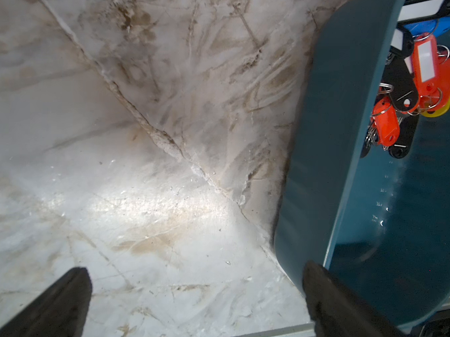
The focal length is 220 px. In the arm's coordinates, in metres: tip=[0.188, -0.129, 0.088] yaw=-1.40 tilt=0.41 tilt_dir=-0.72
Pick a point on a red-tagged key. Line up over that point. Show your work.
Red-tagged key: at (384, 113)
Spot straight below the gripper: (164, 199)
Error right in the picture ≈ 0.195 m
Error up in the picture ≈ 0.055 m
Picture right, in the arm's axes = (cos(yaw), sin(yaw)) = (cos(-1.40), sin(-1.40)) = (0.170, -0.985)
Picture up, in the arm's axes = (-sin(yaw), cos(yaw)) = (0.985, 0.170)
Move = error right · picture right + error up · picture up = 0.195 · (0.170, -0.985) + 0.055 · (0.985, 0.170) = (0.087, -0.183) m
Goal = tip + move = (0.188, -0.129) + (0.087, -0.183) = (0.275, -0.312) m
Length of the move = √(0.087² + (-0.183)²) = 0.203 m
Lined up before the move (within 0.02 m)? 0.203 ≥ 0.02, so no
